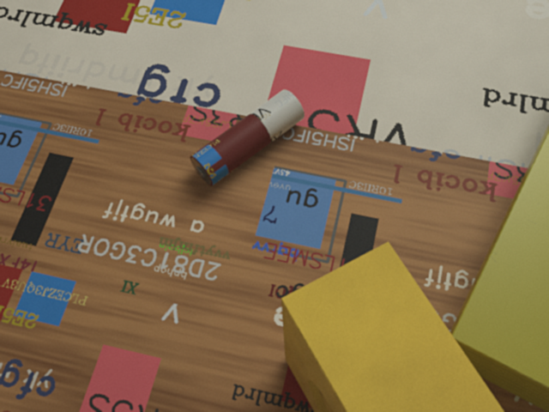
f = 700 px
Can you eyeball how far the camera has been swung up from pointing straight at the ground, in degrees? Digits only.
27
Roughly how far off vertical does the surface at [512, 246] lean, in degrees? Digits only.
90
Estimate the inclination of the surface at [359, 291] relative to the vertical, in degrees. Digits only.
90
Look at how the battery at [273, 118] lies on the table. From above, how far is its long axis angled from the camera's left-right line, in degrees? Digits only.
40
